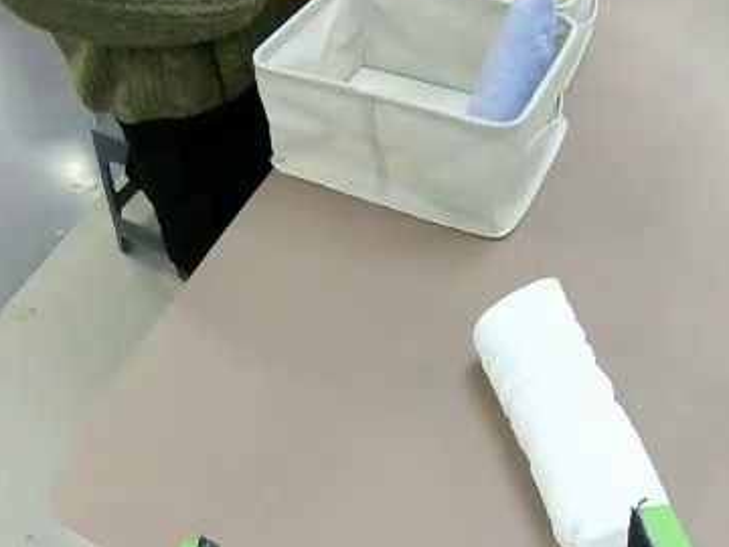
1. Range to the white rolled terry towel (cm)? Format: JSON
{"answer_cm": 51.2}
